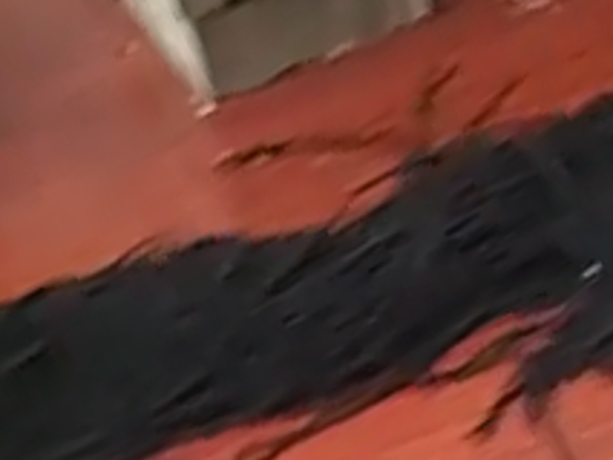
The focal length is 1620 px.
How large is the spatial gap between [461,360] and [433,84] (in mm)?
139

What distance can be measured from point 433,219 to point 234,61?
12.7 cm

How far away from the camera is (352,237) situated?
1.492 feet

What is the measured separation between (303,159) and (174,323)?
10.0cm

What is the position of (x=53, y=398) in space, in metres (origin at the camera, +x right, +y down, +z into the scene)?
(-0.067, 0.045, 0.434)

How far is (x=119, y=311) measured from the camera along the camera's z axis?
446mm

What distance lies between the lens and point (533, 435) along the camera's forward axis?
42.2cm

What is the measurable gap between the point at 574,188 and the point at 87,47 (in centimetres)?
27.5

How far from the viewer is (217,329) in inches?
17.44

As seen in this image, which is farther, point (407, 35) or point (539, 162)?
point (407, 35)

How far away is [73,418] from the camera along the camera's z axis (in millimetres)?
433

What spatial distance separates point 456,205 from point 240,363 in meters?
0.077

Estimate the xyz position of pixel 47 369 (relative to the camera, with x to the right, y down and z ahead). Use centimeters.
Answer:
(-6.9, 3.7, 43.8)

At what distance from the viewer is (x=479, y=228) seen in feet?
1.500

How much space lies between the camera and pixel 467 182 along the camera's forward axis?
46.4 centimetres

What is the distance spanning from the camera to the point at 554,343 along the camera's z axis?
17.27 inches

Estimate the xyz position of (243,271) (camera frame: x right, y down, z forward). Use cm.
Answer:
(-1.7, 1.2, 45.1)

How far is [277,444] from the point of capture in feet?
1.404

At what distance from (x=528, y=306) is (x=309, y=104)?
0.143m
